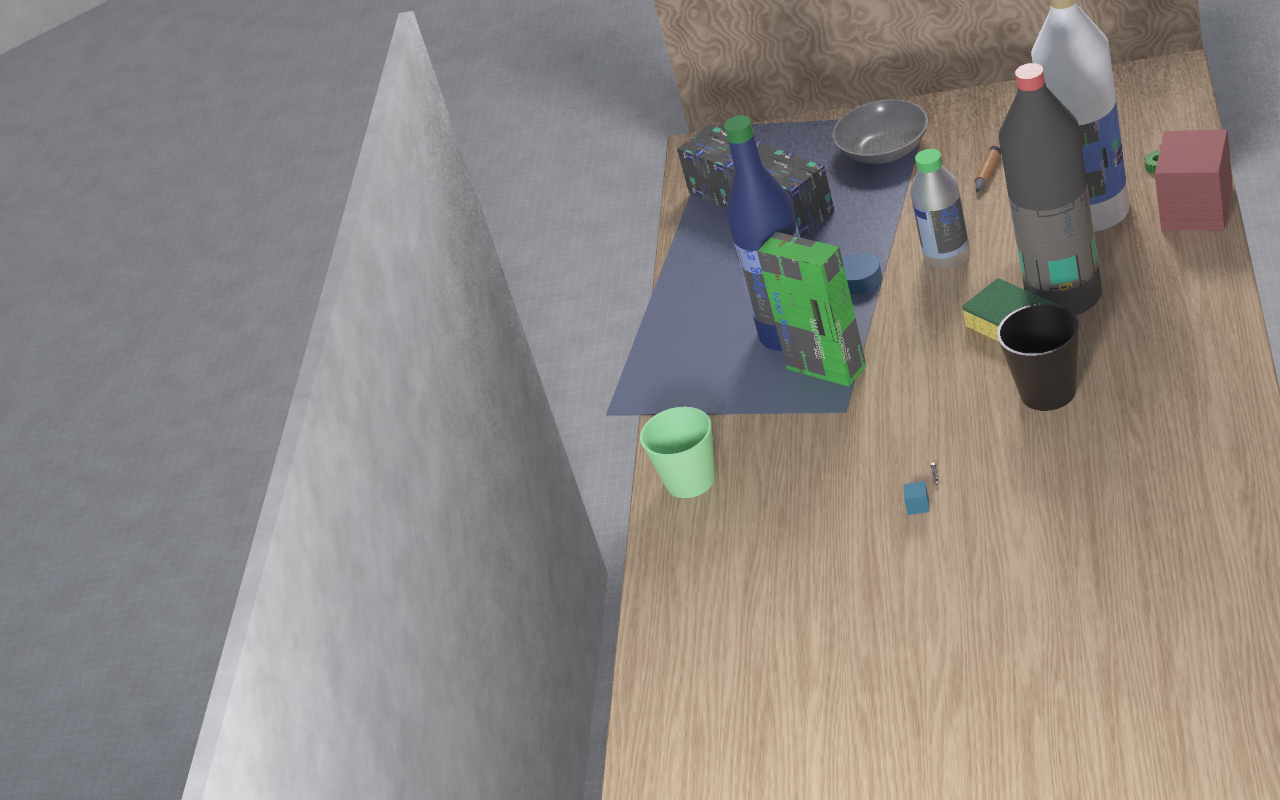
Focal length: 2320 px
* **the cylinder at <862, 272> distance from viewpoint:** 2.79 metres
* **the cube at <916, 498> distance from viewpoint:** 2.47 metres
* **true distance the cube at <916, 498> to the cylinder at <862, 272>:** 0.41 metres
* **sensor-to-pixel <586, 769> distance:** 3.42 metres
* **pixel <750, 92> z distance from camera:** 3.35 metres
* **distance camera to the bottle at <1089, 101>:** 2.66 metres
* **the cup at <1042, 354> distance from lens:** 2.49 metres
